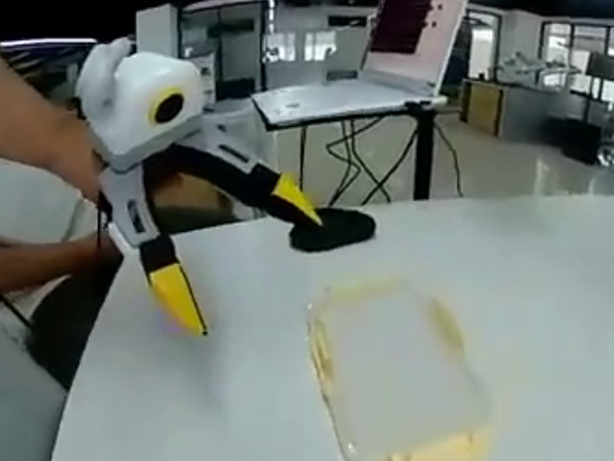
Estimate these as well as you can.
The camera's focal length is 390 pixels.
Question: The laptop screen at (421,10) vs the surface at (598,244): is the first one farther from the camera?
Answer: Yes.

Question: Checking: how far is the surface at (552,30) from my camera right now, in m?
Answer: 4.572

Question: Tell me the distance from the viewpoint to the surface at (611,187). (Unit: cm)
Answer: 296.2

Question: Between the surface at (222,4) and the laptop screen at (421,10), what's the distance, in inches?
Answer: 210.9

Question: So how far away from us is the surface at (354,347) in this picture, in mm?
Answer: 297

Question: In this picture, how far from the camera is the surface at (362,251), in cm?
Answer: 43.7

